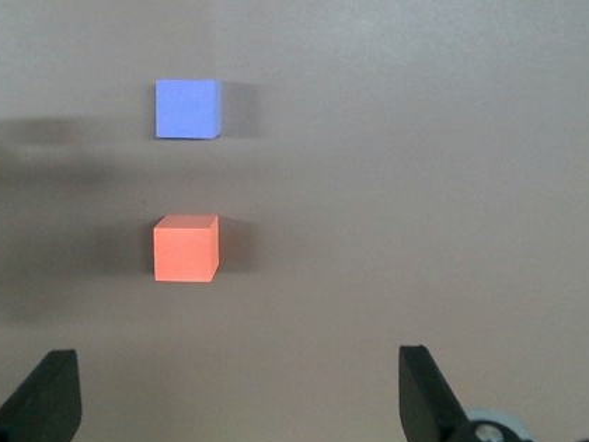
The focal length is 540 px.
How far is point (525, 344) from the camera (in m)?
0.65
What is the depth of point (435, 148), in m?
0.62
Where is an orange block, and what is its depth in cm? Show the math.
Location: (185, 240)
Edges: (154, 248), (218, 248)
Size in the image = 218 − 154 = 64 px
Actual size ≈ 6.8 cm
Distance from the camera = focal length × actual size ÷ size in the image = 540 × 6.8 ÷ 64 = 57.4 cm
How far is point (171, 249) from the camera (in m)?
0.58
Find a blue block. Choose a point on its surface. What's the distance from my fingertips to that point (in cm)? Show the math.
Where the fingertips would meet: at (239, 357), depth ≈ 16.4 cm
Blue block: at (190, 104), depth ≈ 56.0 cm
Forward = object depth − fingertip depth = 56.0 − 16.4 = 39.6 cm
Right of the fingertips ≈ -7.7 cm
Down from the fingertips ≈ -11.6 cm
Distance = √(forward² + right² + down²) = √(39.6² + (-7.7)² + (-11.6)²) = 42.0 cm
